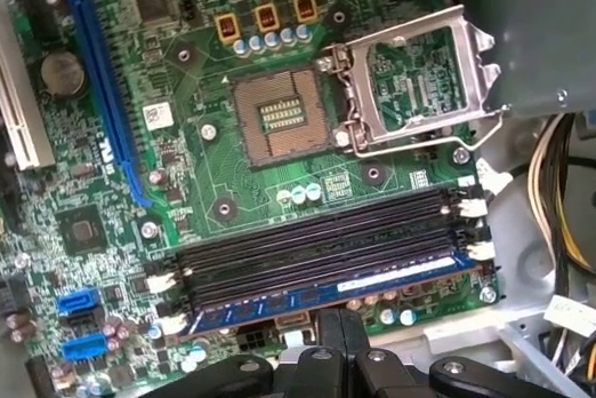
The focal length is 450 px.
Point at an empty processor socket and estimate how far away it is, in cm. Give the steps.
Pixel: (284, 113)
Edges: (271, 73), (291, 158)
Span in pixels = √((291 − 271)² + (158 − 73)²) = 87 px
Physical span ≈ 4.1 cm
Distance from the camera = focal length × physical span ÷ span in pixels = 450 × 4.1 ÷ 87 = 21.2 cm
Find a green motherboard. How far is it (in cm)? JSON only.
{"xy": [216, 169], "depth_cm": 22.0}
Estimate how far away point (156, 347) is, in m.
0.23
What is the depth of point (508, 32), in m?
0.17
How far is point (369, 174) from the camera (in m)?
0.22
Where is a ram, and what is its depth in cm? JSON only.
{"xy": [329, 293], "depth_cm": 20.3}
